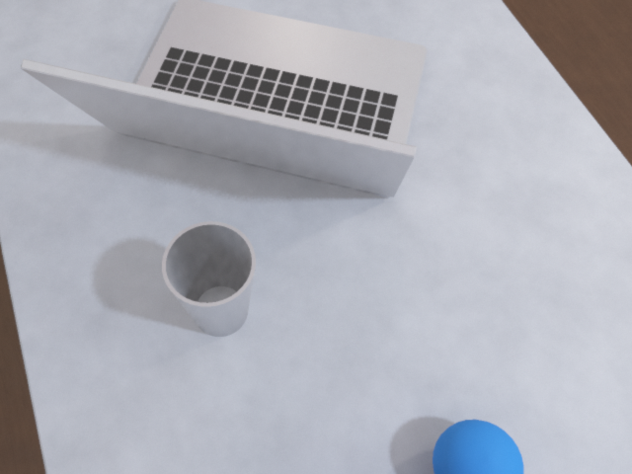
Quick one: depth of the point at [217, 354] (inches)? ~21.2 in.
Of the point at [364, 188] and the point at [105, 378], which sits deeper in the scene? The point at [364, 188].
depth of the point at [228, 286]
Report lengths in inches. ~22.2 in.
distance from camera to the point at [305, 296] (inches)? ~22.4 in.
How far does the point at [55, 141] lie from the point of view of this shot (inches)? ~25.0 in.
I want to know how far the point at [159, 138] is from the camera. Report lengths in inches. ~24.1 in.
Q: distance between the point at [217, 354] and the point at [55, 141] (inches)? ~11.7 in.
